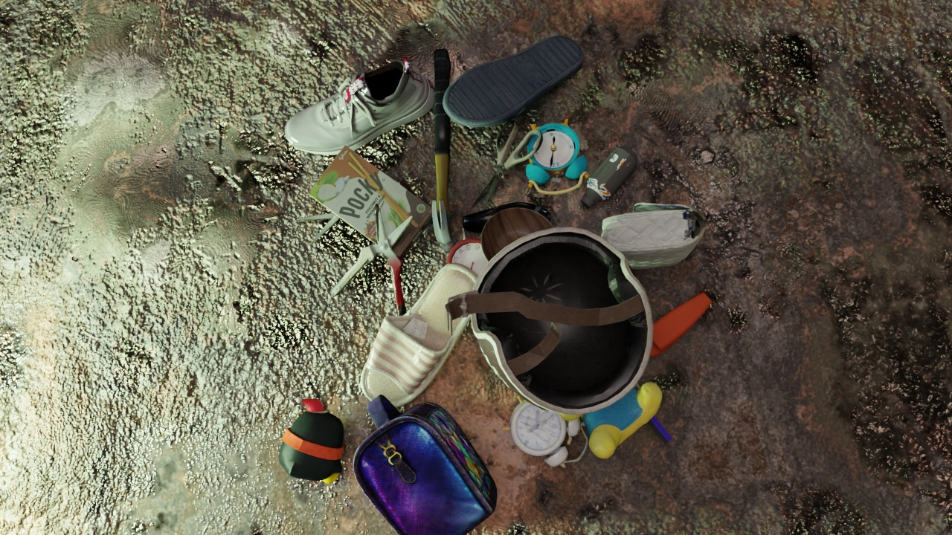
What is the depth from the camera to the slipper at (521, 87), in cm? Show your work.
Edges: (445, 113), (582, 51)
True span across the view: about 24.6 cm
Span in pixels = sqrt((582 - 445)^2 + (113 - 51)^2) = 150 px
Focal length: about 680 px
Depth = focal length * true span / span in pixels = 680 * 24.6 / 150 = 111.5 cm
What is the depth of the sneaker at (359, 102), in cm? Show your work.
Edges: (291, 144), (424, 78)
True span across the view: about 24.4 cm
Span in pixels = sqrt((424 - 291)^2 + (144 - 78)^2) = 148 px
Depth = focal length * true span / span in pixels = 680 * 24.4 / 148 = 112.1 cm
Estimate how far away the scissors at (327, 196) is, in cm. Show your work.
Edges: (329, 166), (329, 229)
True span across the view: about 10.7 cm
Span in pixels = 229 - 166 = 63 px
Depth = focal length * true span / span in pixels = 680 * 10.7 / 63 = 115.5 cm
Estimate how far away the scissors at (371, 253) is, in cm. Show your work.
Edges: (331, 294), (411, 216)
True span across the view: about 18.1 cm
Span in pixels = sqrt((411 - 331)^2 + (294 - 216)^2) = 112 px
Depth = focal length * true span / span in pixels = 680 * 18.1 / 112 = 109.9 cm
